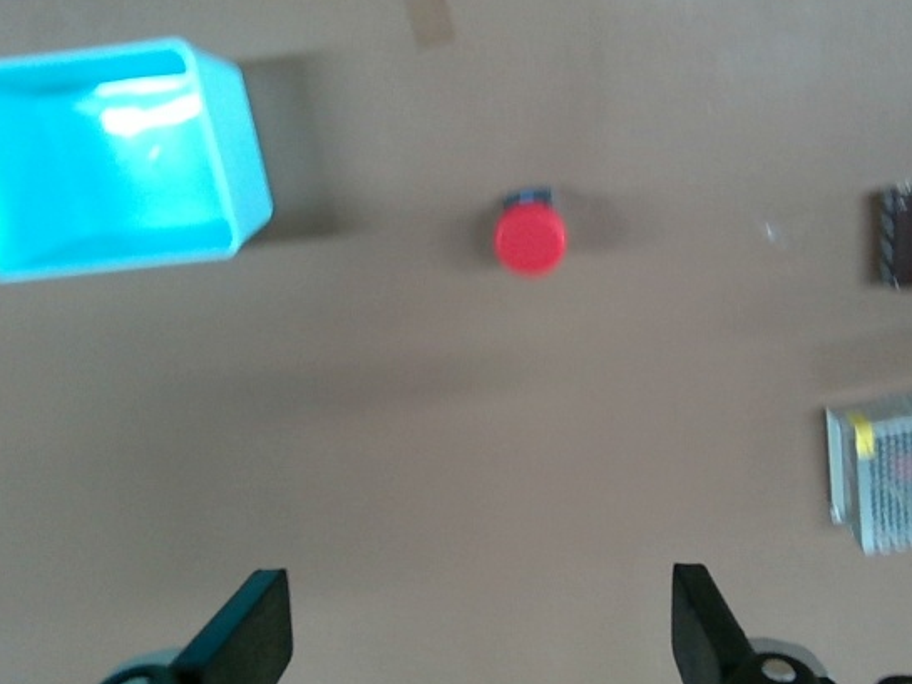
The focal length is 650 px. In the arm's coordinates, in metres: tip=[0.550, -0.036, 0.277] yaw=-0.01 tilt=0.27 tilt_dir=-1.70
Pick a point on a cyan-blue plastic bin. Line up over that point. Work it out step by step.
Cyan-blue plastic bin: pixel (124, 163)
Where the gripper would land: (522, 280)
Offset right in the picture ≈ -0.249 m
Offset up in the picture ≈ 0.081 m
Picture right, in the arm's axes = (cos(yaw), sin(yaw)) = (cos(-0.01), sin(-0.01)) = (1.000, -0.010)
Picture up, in the arm's axes = (-sin(yaw), cos(yaw)) = (0.010, 1.000)
Move = offset right · picture right + offset up · picture up = -0.249 · (1.000, -0.010) + 0.081 · (0.010, 1.000) = (-0.248, 0.083) m
Target = tip + move = (0.550, -0.036) + (-0.248, 0.083) = (0.302, 0.047) m
Length of the move = √((-0.248)² + 0.083²) = 0.262 m
Lined up before the move (within 0.02 m)? 0.262 ≥ 0.02, so no
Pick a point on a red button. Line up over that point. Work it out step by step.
Red button: pixel (529, 236)
Where the gripper would land: (522, 280)
Offset right in the picture ≈ 0.007 m
Offset up in the picture ≈ 0.045 m
Picture right, in the arm's axes = (cos(yaw), sin(yaw)) = (cos(-0.01), sin(-0.01)) = (1.000, -0.010)
Picture up, in the arm's axes = (-sin(yaw), cos(yaw)) = (0.010, 1.000)
Move = offset right · picture right + offset up · picture up = 0.007 · (1.000, -0.010) + 0.045 · (0.010, 1.000) = (0.007, 0.045) m
Target = tip + move = (0.550, -0.036) + (0.007, 0.045) = (0.557, 0.009) m
Length of the move = √(0.007² + 0.045²) = 0.046 m
Lined up before the move (within 0.02 m)? 0.046 ≥ 0.02, so no
